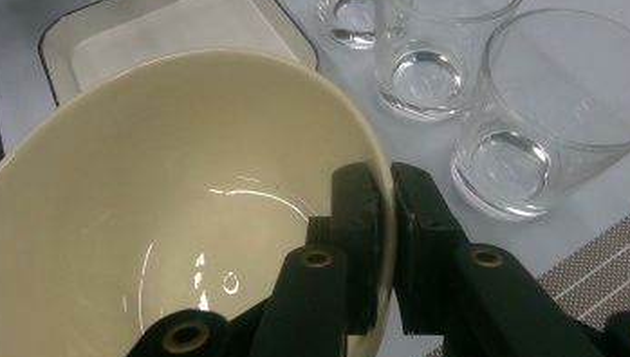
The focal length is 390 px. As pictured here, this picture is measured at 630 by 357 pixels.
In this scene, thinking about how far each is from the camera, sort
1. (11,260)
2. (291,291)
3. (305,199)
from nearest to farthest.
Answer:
(291,291), (11,260), (305,199)

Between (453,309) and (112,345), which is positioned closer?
(453,309)

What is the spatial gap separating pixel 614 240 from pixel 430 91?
0.415ft

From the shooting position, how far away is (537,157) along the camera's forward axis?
15.1cm

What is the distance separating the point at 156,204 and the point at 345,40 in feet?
0.59

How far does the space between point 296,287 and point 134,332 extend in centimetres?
10.5

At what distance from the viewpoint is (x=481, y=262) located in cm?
6.8

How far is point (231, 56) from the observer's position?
0.11 meters

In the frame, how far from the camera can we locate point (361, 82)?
25.9 cm

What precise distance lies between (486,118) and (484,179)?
0.05 meters

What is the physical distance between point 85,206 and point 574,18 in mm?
206

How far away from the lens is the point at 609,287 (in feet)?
0.62

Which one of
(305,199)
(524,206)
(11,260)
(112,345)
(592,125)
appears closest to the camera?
(11,260)

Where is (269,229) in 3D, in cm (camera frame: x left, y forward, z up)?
(1.8, 16.1, -2.1)

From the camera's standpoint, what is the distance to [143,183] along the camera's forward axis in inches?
5.77

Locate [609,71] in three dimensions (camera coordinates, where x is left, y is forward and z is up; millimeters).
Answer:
(-131, 163, 48)

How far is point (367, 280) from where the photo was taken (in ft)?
0.24

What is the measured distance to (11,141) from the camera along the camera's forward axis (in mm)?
263

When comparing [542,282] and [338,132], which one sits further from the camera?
[542,282]

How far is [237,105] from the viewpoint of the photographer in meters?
0.13

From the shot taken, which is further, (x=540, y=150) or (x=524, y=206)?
(x=524, y=206)

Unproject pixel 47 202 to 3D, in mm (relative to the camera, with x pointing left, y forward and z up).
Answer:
(75, 115, -7)

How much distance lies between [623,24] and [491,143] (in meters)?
0.20
